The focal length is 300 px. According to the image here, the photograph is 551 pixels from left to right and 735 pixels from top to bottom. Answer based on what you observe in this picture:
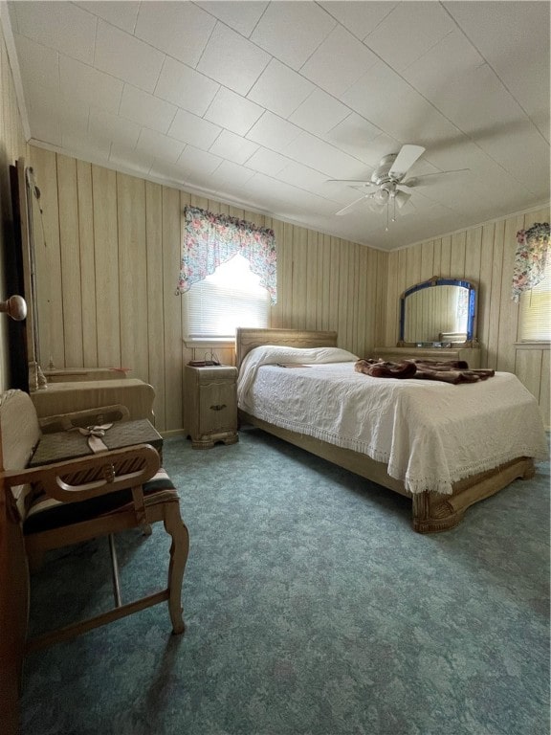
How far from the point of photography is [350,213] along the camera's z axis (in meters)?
3.54

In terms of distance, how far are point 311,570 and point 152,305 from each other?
2563 mm

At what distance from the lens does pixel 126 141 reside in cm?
230

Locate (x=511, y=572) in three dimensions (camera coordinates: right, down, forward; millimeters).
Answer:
(1009, 878, 1283)

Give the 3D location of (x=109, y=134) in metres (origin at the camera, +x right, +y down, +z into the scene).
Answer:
(-1.23, -1.72, 2.22)

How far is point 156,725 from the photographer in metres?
0.76

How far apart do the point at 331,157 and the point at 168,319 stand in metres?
2.05

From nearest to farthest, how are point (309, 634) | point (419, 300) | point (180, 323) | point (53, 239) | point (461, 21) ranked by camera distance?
point (309, 634) < point (461, 21) < point (53, 239) < point (180, 323) < point (419, 300)

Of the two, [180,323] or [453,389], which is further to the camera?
[180,323]

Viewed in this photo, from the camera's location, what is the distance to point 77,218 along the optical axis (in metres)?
2.51

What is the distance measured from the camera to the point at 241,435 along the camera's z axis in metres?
3.15

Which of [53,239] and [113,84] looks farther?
[53,239]

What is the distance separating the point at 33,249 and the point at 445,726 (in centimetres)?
260

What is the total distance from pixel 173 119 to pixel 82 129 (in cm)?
70

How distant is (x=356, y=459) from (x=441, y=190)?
9.26ft

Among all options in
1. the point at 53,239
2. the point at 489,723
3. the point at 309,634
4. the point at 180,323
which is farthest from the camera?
the point at 180,323

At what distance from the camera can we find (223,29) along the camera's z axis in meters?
1.46

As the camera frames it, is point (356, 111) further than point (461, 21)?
Yes

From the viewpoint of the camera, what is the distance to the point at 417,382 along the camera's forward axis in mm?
1861

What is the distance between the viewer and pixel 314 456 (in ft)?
8.55

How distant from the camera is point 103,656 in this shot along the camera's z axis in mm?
932

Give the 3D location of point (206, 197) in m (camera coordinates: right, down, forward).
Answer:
(-0.73, -1.78, 3.15)

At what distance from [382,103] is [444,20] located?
51cm
